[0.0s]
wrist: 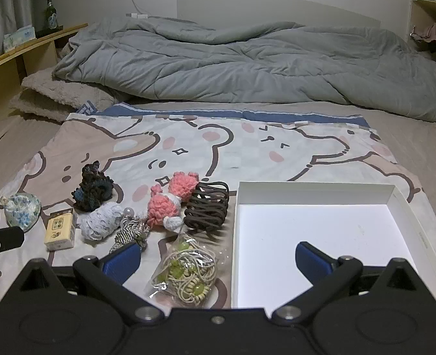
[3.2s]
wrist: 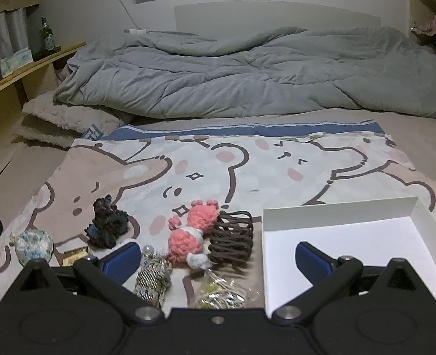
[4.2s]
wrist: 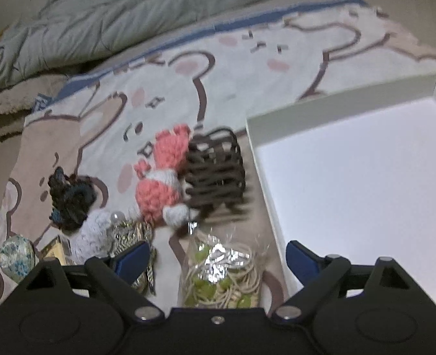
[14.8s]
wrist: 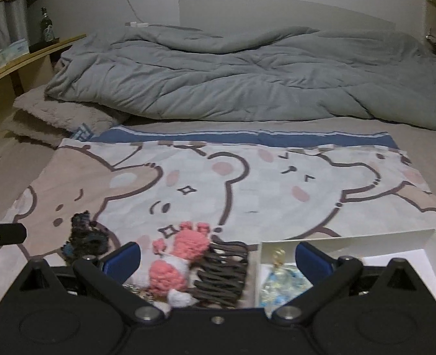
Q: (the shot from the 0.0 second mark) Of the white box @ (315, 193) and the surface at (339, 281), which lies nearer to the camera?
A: surface at (339, 281)
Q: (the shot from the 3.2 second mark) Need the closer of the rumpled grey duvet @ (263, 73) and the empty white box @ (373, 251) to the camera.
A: empty white box
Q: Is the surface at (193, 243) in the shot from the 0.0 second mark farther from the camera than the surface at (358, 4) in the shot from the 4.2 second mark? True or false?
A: False
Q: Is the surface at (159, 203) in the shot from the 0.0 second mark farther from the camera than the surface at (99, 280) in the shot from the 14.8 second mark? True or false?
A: True
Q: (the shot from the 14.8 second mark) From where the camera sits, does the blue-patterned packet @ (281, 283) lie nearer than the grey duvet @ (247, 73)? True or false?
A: True
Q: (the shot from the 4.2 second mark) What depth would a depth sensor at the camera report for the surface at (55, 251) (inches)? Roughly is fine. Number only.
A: 11
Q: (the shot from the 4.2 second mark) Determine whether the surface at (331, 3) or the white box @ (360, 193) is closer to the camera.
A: white box @ (360, 193)
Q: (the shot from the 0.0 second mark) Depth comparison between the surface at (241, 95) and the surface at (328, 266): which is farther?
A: surface at (241, 95)
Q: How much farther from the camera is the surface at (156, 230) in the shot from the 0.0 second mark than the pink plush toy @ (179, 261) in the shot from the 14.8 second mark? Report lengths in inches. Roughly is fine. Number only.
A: 3
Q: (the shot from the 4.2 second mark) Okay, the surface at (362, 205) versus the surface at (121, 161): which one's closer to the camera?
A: surface at (362, 205)
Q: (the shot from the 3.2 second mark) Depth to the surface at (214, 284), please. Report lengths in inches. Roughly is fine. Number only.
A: 11
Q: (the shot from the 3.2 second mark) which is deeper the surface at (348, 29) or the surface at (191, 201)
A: surface at (348, 29)
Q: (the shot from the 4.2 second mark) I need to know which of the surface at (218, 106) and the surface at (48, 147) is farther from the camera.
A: surface at (48, 147)
